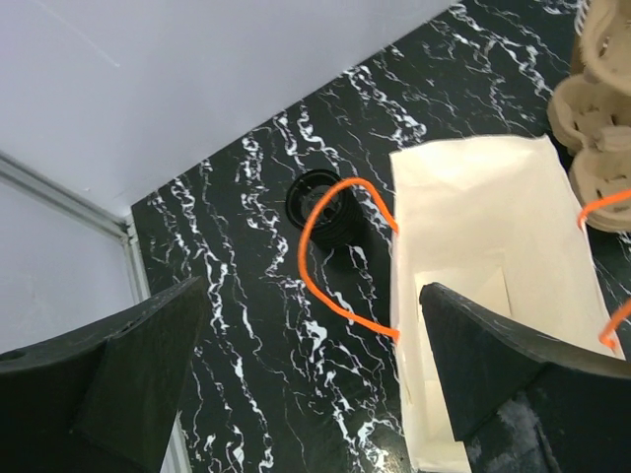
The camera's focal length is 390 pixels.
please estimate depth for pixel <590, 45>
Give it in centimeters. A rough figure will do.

26

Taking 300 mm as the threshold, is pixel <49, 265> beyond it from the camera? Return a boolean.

true

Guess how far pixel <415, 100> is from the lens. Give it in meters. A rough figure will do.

0.64

